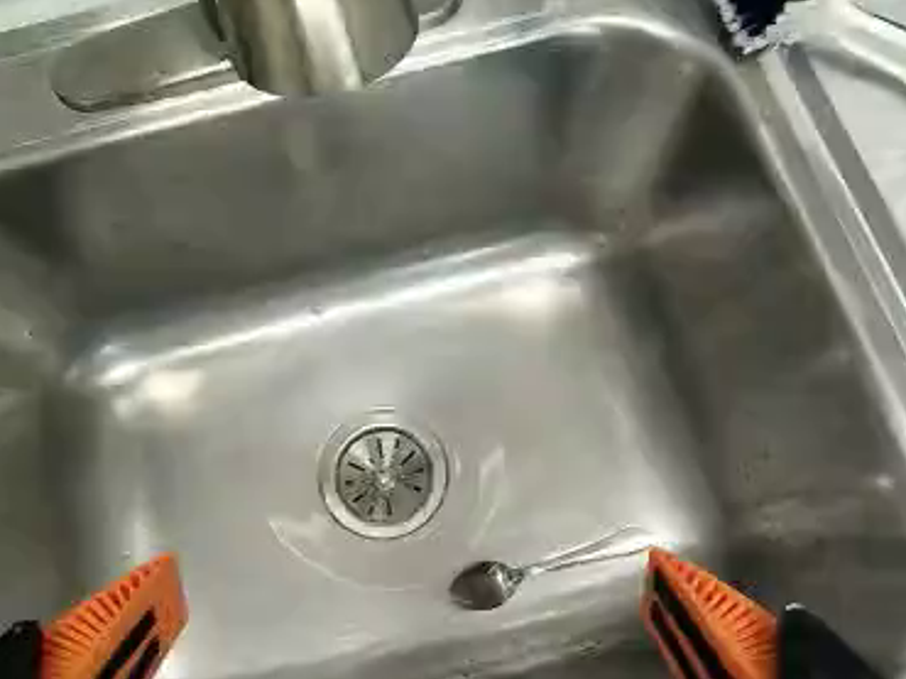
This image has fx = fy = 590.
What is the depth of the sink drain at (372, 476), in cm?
51.0
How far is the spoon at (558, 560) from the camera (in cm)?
48.7
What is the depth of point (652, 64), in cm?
37.6
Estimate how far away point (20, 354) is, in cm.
42.1
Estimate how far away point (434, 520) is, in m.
0.499
